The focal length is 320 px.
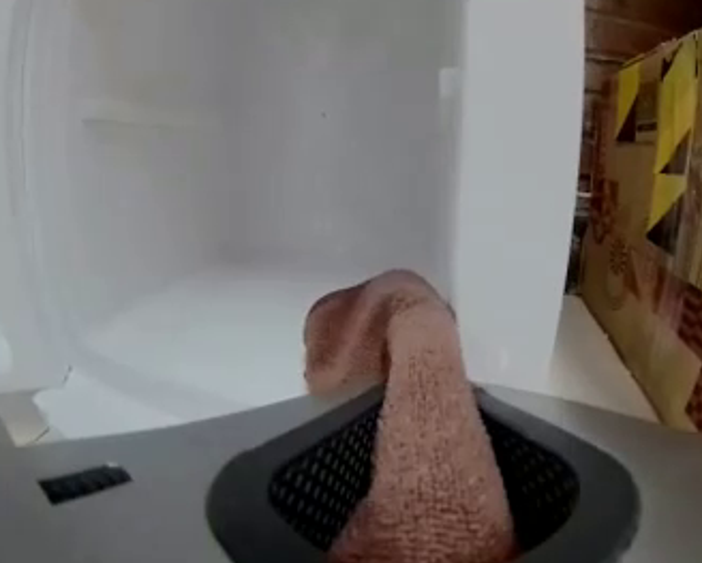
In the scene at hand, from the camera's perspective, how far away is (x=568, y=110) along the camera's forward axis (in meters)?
0.075

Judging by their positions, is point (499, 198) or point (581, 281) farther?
point (581, 281)

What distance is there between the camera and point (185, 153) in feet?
0.839

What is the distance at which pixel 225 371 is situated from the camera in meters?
0.193

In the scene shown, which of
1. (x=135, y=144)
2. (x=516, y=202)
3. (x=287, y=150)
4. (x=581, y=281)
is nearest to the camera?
(x=516, y=202)

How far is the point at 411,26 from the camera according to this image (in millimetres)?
207

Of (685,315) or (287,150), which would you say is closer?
(685,315)

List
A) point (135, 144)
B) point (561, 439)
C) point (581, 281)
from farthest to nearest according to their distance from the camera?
point (581, 281), point (135, 144), point (561, 439)

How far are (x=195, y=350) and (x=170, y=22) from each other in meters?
0.243

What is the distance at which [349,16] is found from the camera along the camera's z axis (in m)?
0.217

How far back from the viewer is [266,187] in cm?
29.3

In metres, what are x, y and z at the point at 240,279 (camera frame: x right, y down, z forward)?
(-0.096, 0.000, 0.289)

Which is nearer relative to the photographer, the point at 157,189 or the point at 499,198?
the point at 499,198

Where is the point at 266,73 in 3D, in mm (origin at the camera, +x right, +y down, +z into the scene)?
(-84, -179, 254)

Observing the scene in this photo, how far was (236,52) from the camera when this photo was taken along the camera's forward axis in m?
0.252

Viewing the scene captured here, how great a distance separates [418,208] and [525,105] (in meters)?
0.184

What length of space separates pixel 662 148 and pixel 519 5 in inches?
8.94

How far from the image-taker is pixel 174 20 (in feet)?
0.660

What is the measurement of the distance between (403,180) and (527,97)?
183 millimetres

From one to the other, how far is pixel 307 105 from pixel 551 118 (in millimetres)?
230

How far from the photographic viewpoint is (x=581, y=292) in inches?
13.63

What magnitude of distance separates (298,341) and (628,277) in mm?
295

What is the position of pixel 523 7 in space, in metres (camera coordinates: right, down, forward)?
(0.050, -0.083, 0.066)
